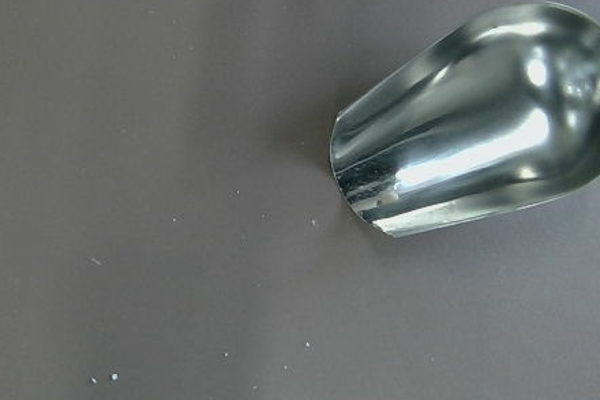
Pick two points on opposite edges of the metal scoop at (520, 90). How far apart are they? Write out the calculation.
Physical size ≈ 10.2 cm
Opposite edges: (500, 8), (548, 200)
Apparent size = √((548 − 500)² + (200 − 8)²) = 198 px
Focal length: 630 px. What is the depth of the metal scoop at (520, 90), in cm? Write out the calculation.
Distance = focal length × physical size / apparent size = 630 × 10.2 / 198 = 32.5 cm
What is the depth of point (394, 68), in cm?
34.9
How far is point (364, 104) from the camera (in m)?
0.337
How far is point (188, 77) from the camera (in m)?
0.352
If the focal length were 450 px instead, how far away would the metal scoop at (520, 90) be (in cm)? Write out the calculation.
Distance = focal length × physical size / apparent size = 450 × 10.2 / 198 = 23.2 cm
